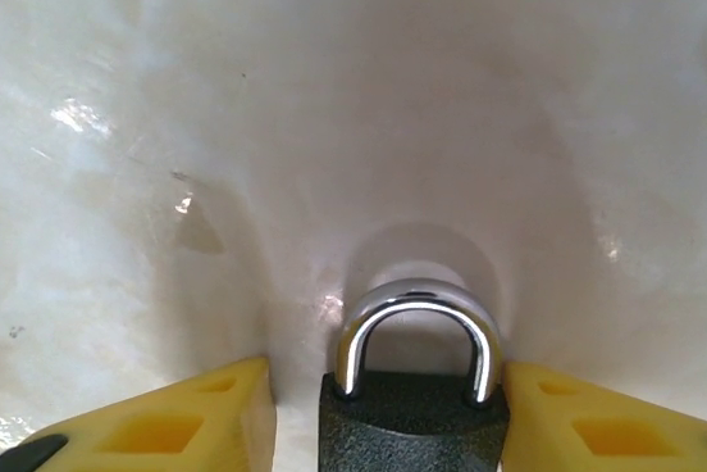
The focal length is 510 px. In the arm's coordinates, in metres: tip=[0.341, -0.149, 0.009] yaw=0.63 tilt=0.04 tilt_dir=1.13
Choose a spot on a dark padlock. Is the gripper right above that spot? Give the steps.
Dark padlock: at (405, 438)
Spot straight below the gripper: (387, 385)
Offset right in the image ~ 0.002 m
Offset up in the image ~ 0.002 m
Image right, in the arm's axes = (cos(yaw), sin(yaw)) = (cos(0.63), sin(0.63)) = (0.808, 0.589)
Image up, in the arm's axes = (-sin(yaw), cos(yaw)) = (-0.589, 0.808)
Move = offset right * image right + offset up * image up = 0.002 * (0.808, 0.589) + 0.002 * (-0.589, 0.808) = (0.000, 0.003) m
New position = tip + move = (0.341, -0.149) + (0.000, 0.003) = (0.341, -0.146) m
Length of the move = sqrt(0.000**2 + 0.003**2) = 0.003 m
Lined up (within 0.02 m)? 0.003 < 0.02, so yes
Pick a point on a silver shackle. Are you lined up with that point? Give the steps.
Silver shackle: at (407, 294)
Spot straight below the gripper: (387, 385)
Offset right in the image ~ 0.003 m
Offset up in the image ~ 0.023 m
Image right, in the arm's axes = (cos(yaw), sin(yaw)) = (cos(0.63), sin(0.63)) = (0.808, 0.589)
Image up, in the arm's axes = (-sin(yaw), cos(yaw)) = (-0.589, 0.808)
Move = offset right * image right + offset up * image up = 0.003 * (0.808, 0.589) + 0.023 * (-0.589, 0.808) = (-0.011, 0.020) m
New position = tip + move = (0.341, -0.149) + (-0.011, 0.020) = (0.330, -0.129) m
Length of the move = sqrt((-0.011)**2 + 0.020**2) = 0.023 m
Lined up (within 0.02 m)? 0.023 >= 0.02, so no
